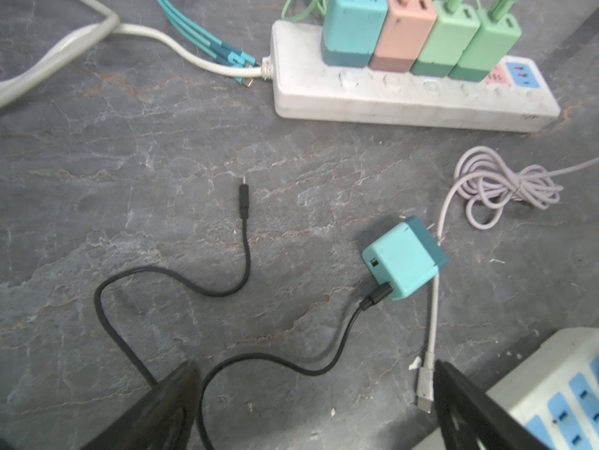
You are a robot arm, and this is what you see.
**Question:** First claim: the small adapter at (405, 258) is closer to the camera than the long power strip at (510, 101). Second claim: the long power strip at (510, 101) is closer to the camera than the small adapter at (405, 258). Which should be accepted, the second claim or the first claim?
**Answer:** the first claim

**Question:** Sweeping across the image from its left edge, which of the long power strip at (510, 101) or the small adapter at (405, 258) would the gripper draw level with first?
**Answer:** the small adapter

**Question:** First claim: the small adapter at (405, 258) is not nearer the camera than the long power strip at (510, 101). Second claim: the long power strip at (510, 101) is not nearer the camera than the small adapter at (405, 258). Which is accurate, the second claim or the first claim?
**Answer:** the second claim

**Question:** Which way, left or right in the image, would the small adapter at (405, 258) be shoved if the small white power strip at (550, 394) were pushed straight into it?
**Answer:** left

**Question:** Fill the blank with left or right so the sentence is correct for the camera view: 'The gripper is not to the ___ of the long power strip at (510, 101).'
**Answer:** right

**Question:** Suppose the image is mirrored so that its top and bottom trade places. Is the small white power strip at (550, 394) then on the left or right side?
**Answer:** right

